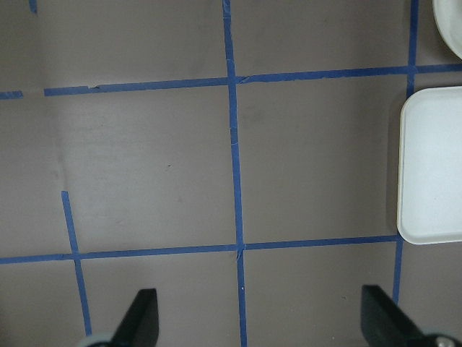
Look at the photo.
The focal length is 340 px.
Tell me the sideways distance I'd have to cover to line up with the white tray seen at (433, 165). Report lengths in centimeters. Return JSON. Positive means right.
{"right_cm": 27.1}
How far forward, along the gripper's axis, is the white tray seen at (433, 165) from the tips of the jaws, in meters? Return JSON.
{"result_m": 0.320}
